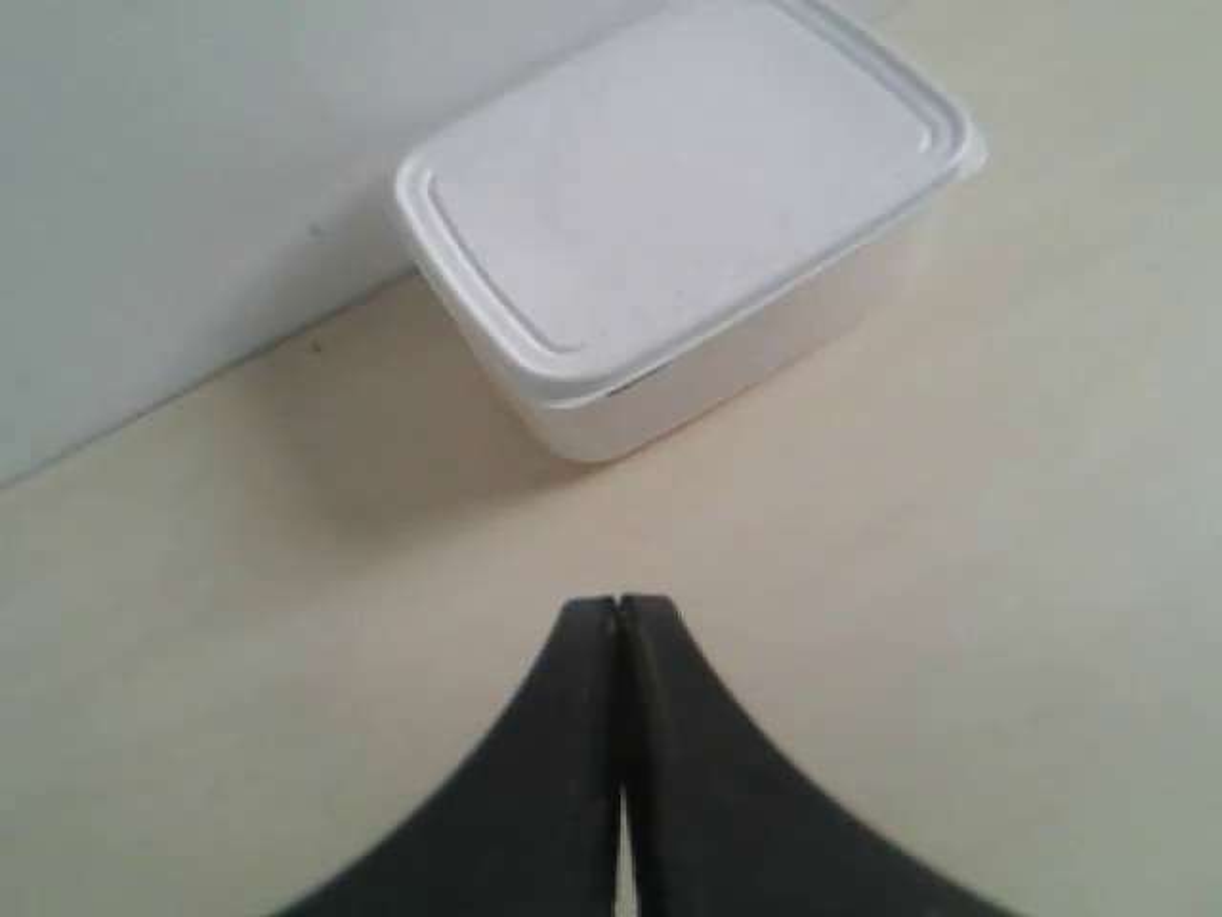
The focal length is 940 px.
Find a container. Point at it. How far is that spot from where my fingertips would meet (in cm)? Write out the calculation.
Where the fingertips would meet: pixel (620, 666), depth ≈ 12.0 cm
Container: pixel (688, 190), depth ≈ 33.1 cm
Ahead = object depth - fingertip depth = 33.1 - 12.0 = 21.1 cm
Right of the fingertips ≈ 2.7 cm
Down from the fingertips ≈ -11.1 cm
Total distance = √(ahead² + right² + down²) = √(21.1² + 2.7² + (-11.1)²) = 24.0 cm
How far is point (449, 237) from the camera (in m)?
0.33
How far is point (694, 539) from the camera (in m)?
0.33
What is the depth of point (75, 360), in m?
0.35
